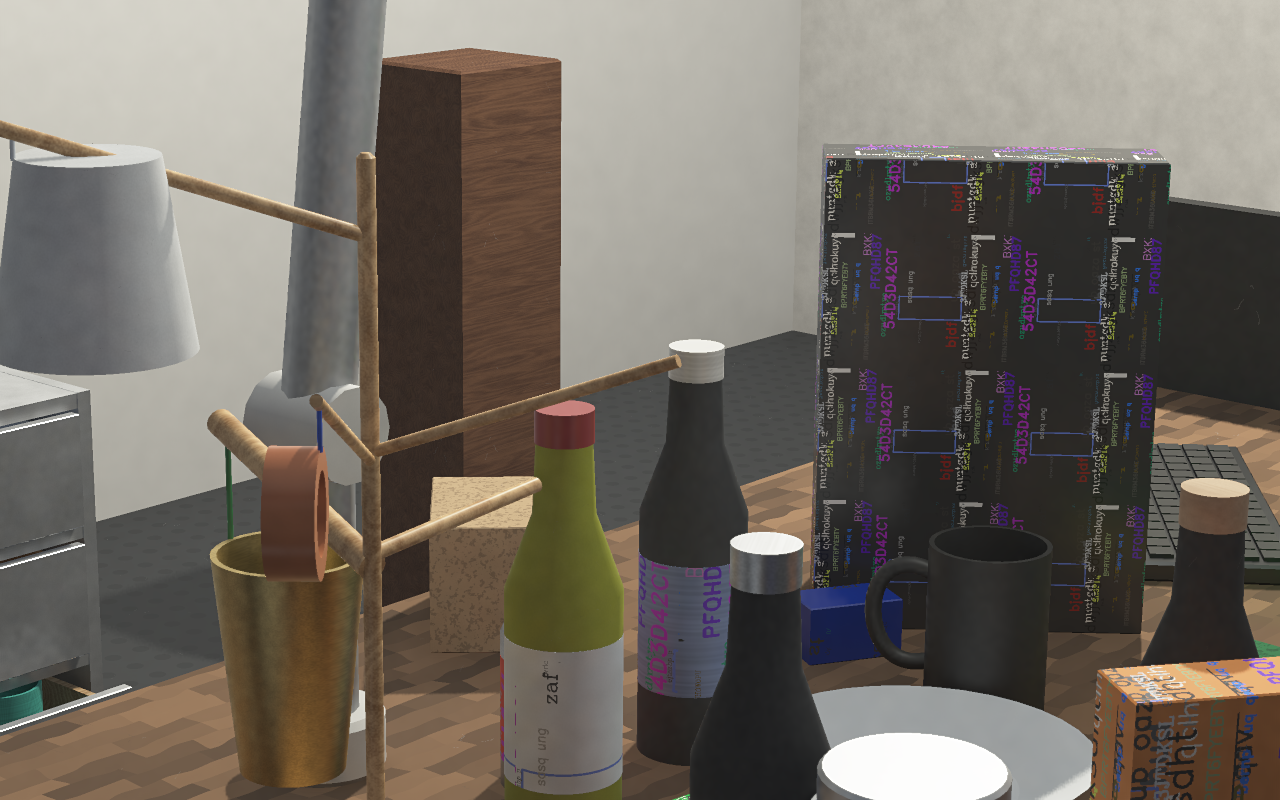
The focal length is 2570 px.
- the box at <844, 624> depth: 5ft
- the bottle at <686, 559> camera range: 5ft
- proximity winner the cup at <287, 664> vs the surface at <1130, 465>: The cup at <287, 664>
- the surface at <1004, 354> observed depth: 5ft
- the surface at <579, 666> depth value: 4ft
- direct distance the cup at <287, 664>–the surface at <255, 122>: 11ft
